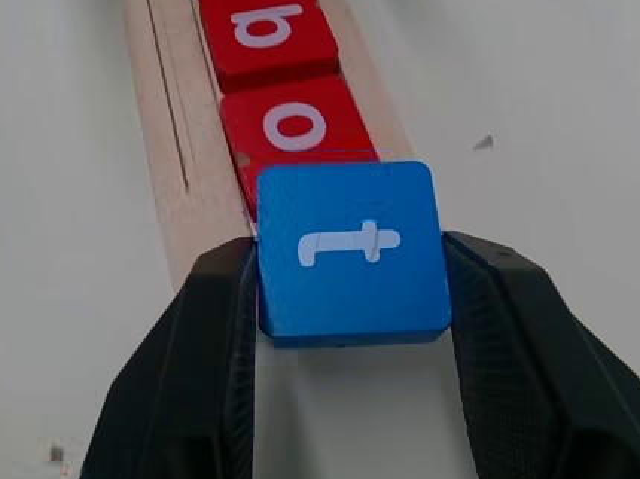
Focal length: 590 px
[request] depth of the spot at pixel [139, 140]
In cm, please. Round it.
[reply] ~14cm
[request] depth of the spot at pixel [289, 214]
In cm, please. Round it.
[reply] ~10cm
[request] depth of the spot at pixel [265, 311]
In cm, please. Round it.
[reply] ~9cm
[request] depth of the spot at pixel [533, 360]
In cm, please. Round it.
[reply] ~7cm
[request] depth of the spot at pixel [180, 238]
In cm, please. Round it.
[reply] ~13cm
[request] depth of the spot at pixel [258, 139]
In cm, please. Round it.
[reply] ~13cm
